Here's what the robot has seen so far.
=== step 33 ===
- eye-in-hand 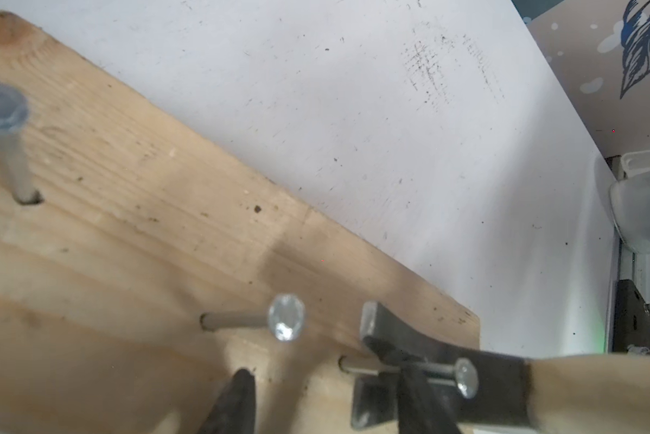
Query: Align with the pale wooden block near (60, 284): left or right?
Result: The pale wooden block near (60, 284)? left.
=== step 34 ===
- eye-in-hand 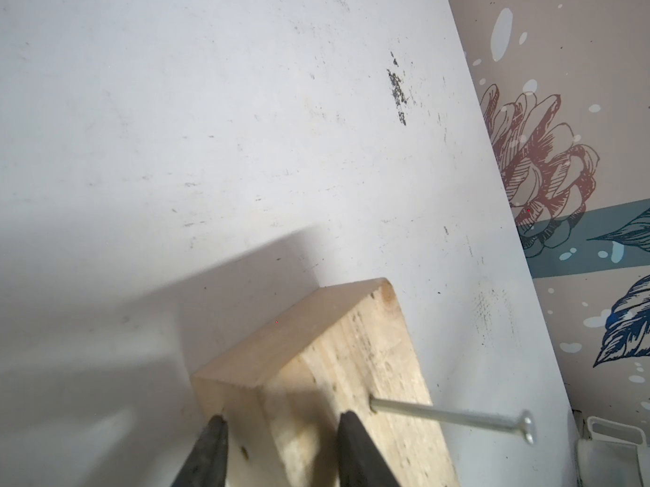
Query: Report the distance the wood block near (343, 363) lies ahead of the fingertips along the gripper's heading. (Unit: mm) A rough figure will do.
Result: About 14 millimeters, forward only.
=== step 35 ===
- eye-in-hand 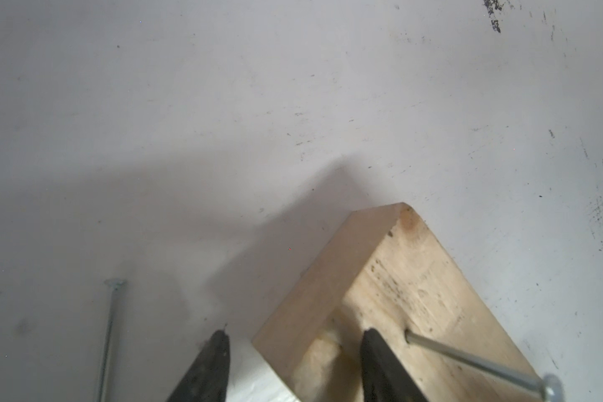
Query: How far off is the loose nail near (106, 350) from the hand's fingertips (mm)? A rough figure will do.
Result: Approximately 67 millimeters.
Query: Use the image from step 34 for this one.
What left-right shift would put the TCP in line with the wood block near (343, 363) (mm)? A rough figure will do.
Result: Best guess: 21 millimeters to the right.
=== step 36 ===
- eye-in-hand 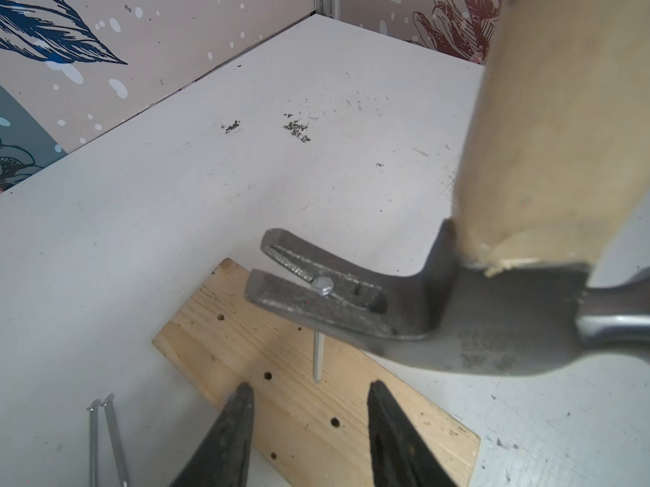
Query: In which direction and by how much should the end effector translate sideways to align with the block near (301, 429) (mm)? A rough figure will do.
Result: Just about 4 millimeters to the left.
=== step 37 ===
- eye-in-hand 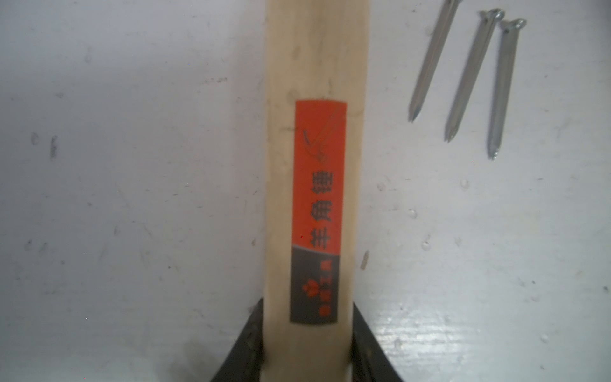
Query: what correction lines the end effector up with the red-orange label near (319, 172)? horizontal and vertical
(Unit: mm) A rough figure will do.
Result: Adjust 4 millimeters to the right and 63 millimeters up.
